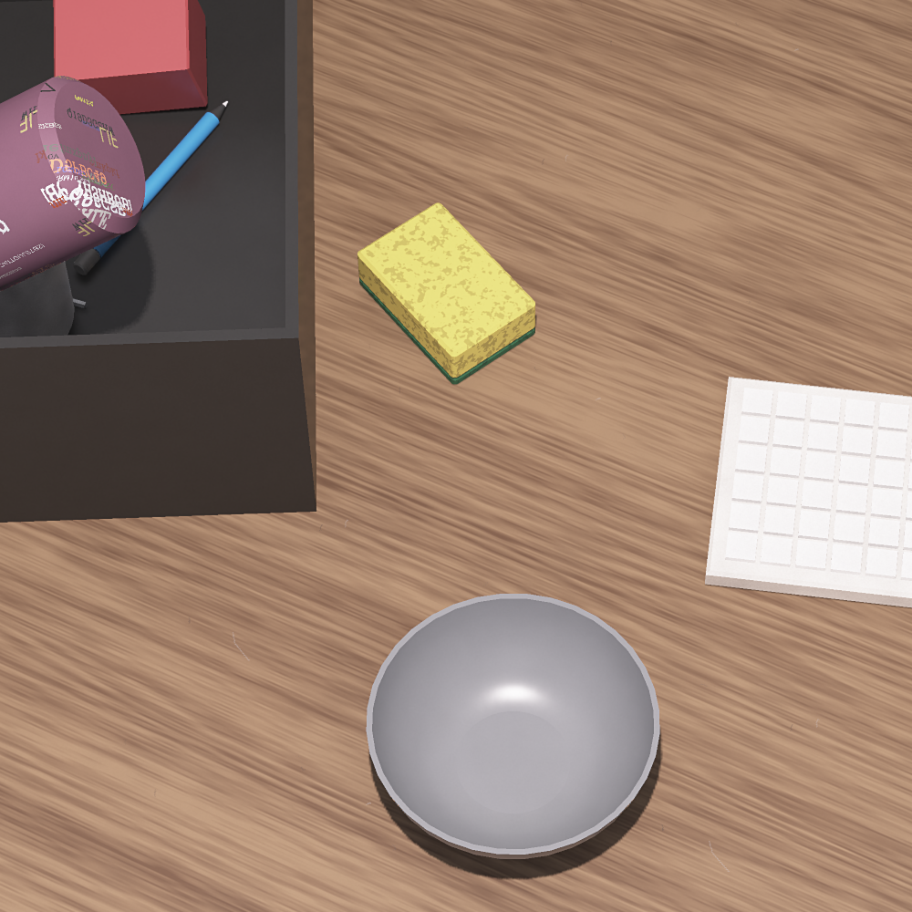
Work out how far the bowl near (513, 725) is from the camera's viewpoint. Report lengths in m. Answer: The depth is 1.69 metres.
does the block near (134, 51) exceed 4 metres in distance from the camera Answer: no
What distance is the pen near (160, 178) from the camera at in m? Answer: About 1.88 metres.
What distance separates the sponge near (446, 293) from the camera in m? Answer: 1.81 metres from the camera.
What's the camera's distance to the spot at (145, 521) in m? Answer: Maybe 1.76 metres.
